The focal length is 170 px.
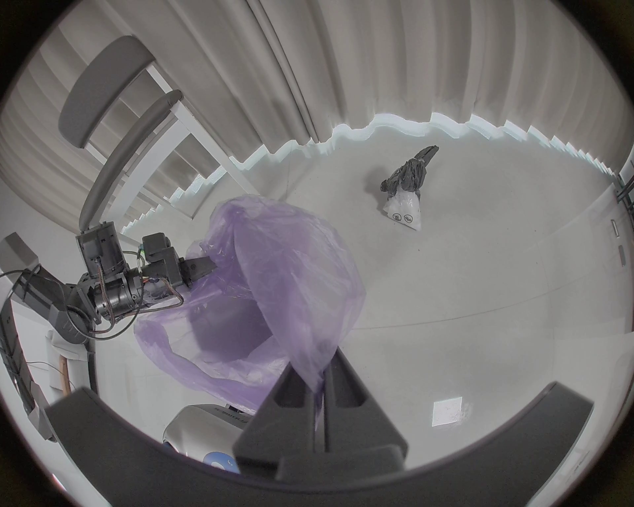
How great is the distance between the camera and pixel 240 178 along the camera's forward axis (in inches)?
15.97

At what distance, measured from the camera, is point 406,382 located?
294 millimetres

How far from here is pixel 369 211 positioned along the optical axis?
46.8 centimetres

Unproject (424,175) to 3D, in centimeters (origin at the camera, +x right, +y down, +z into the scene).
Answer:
(24.6, -17.9, 33.0)

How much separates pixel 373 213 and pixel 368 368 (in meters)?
0.398

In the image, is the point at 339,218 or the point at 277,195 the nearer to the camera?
the point at 339,218

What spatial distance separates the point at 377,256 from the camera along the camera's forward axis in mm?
420

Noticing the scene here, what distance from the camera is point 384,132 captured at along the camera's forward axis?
0.571 metres

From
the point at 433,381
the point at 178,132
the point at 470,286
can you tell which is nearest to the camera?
the point at 178,132

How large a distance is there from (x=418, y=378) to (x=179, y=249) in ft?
3.300

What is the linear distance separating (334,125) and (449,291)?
0.707 m

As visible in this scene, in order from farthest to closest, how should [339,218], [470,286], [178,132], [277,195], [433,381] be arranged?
1. [277,195]
2. [339,218]
3. [470,286]
4. [433,381]
5. [178,132]

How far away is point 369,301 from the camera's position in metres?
0.387

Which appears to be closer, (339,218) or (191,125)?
(191,125)

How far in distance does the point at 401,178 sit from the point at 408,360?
402 mm

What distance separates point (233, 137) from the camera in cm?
60.6

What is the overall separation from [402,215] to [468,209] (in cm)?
22.3

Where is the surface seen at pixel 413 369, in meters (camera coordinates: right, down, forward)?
(0.214, 0.255, 0.301)

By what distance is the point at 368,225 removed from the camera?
1.494 feet

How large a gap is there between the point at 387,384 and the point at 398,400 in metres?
0.049

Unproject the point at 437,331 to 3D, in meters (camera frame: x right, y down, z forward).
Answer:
(0.272, 0.175, 0.315)

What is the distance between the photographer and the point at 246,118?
0.585m

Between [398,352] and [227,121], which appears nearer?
[398,352]
